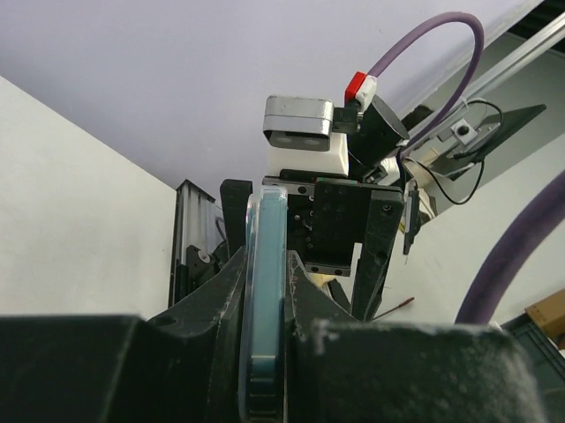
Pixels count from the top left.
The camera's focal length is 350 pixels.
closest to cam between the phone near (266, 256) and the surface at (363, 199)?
the phone near (266, 256)
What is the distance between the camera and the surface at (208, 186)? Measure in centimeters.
85.5 cm
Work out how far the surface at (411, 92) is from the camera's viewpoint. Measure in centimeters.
84.9 cm
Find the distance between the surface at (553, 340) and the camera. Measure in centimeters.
181.3 cm
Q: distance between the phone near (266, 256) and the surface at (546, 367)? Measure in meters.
2.250 m
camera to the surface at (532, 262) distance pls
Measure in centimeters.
200.2 cm
